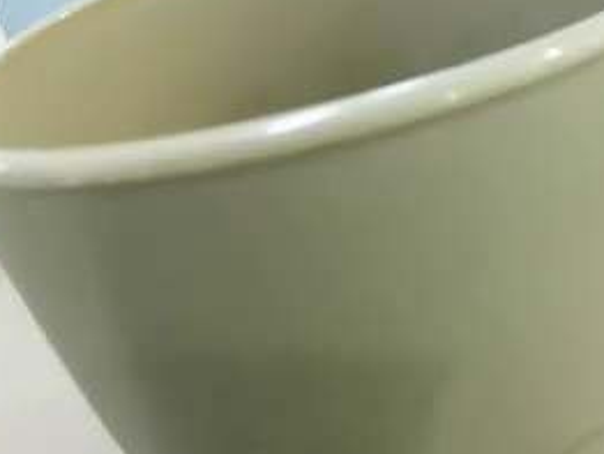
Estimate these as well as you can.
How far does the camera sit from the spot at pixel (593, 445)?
The camera is separated from the spot at pixel (593, 445) by 3.1 in.

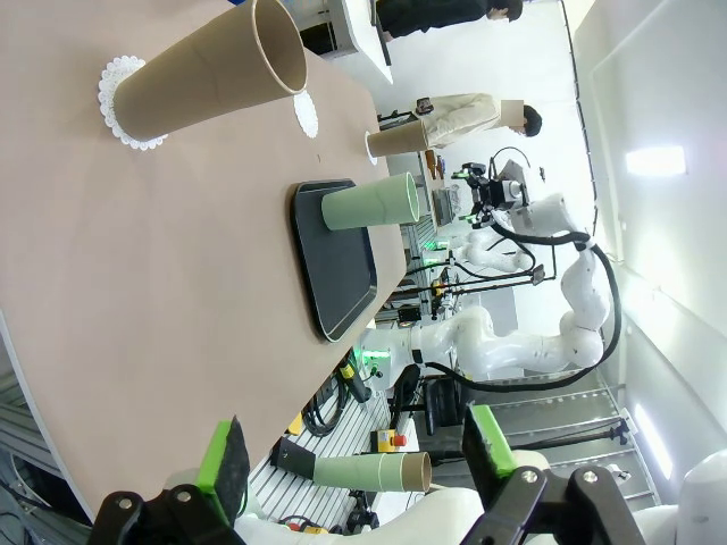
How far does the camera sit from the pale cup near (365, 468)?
The camera is separated from the pale cup near (365, 468) by 31.0 in.

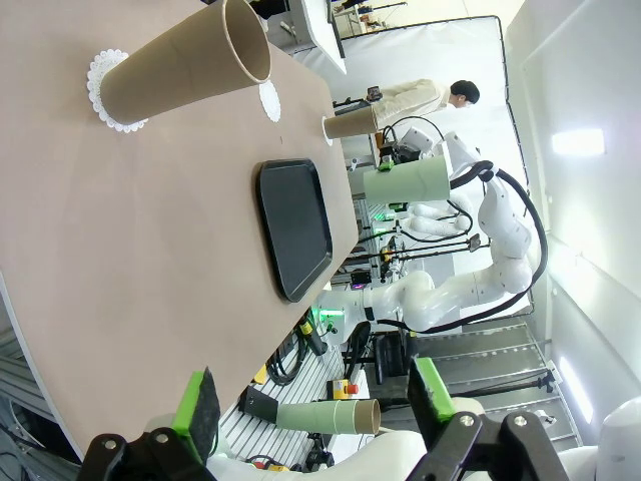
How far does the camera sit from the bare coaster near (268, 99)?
The camera is separated from the bare coaster near (268, 99) by 27.1 in.

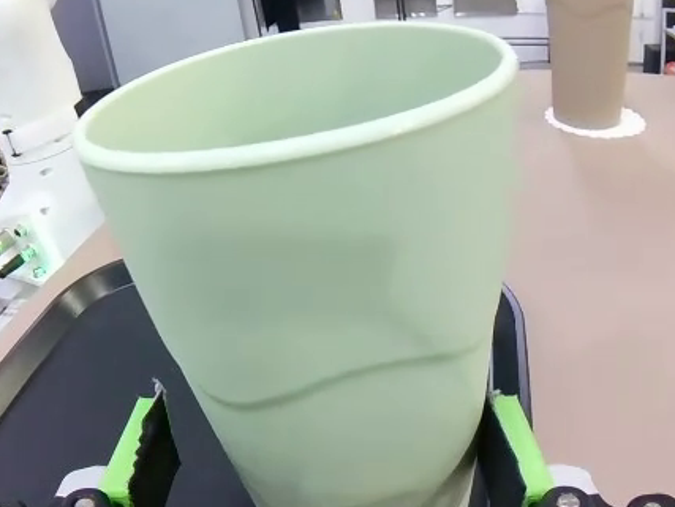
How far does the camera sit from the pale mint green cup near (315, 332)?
The camera is separated from the pale mint green cup near (315, 332) by 3.3 in.

